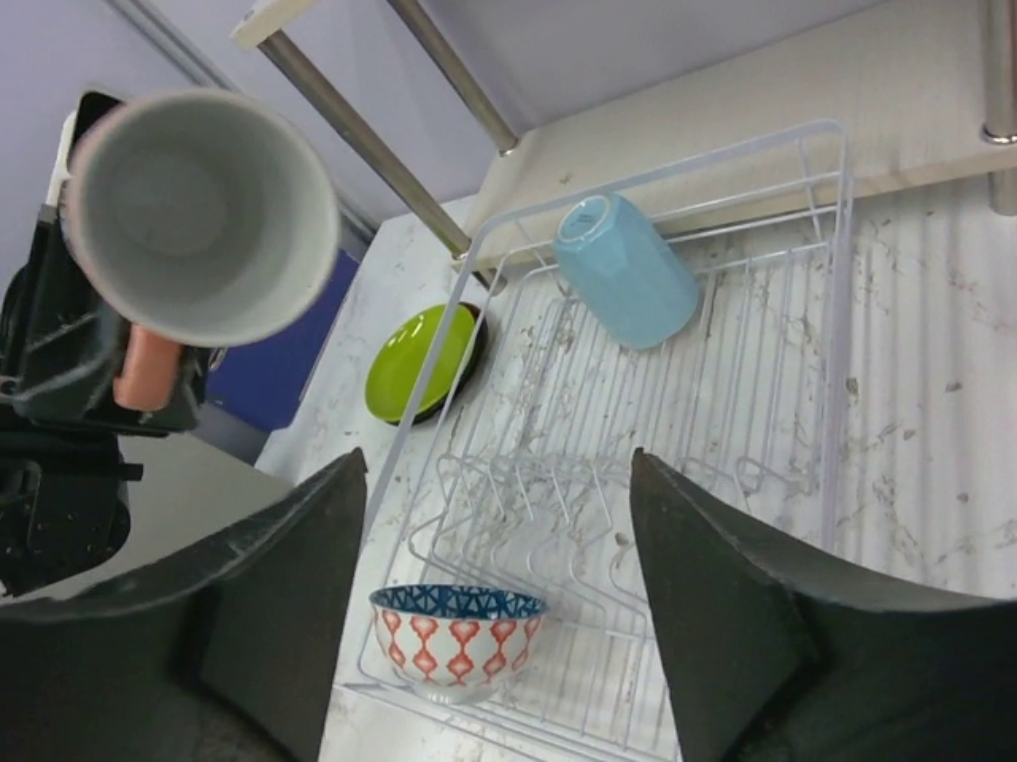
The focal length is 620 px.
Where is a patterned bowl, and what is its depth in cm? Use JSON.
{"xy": [453, 638], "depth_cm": 34.8}
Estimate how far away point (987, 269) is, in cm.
40.1
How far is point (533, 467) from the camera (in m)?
0.54
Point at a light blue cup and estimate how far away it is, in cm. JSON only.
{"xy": [615, 261], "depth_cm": 44.8}
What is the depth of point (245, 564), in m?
0.08
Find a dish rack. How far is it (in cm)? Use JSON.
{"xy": [736, 400], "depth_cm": 45.7}
